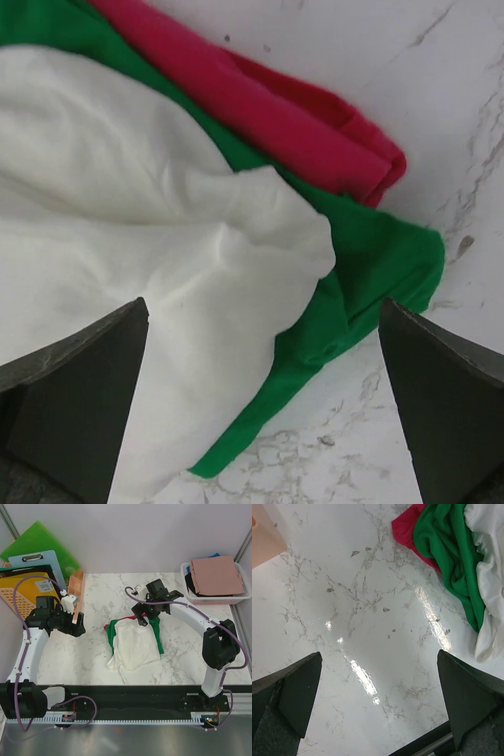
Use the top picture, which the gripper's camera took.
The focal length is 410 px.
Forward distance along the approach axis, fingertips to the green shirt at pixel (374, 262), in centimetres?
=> Roughly 4.9 centimetres
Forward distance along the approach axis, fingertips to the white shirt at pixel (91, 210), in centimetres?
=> Roughly 4.2 centimetres
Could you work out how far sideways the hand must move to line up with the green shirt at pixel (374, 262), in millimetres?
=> Right: 56 millimetres
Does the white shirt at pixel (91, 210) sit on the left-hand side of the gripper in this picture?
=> Yep
